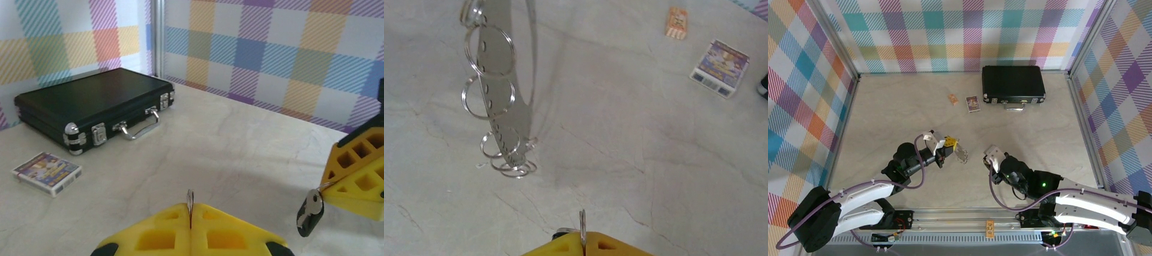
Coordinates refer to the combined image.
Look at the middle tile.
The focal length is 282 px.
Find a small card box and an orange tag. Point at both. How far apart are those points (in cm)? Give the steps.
Small card box: at (720, 67), depth: about 37.5 cm
Orange tag: at (677, 21), depth: about 42.5 cm
Offset in the image plane: about 9.2 cm
Depth offset = 42.5 - 37.5 = 5.0 cm
Straight-line distance = sqrt(offset in the image plane^2 + depth offset^2) = sqrt(9.2^2 + 5.0^2) = 10.5 cm
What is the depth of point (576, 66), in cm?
35.7
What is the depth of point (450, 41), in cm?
34.4
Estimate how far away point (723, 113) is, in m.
0.355
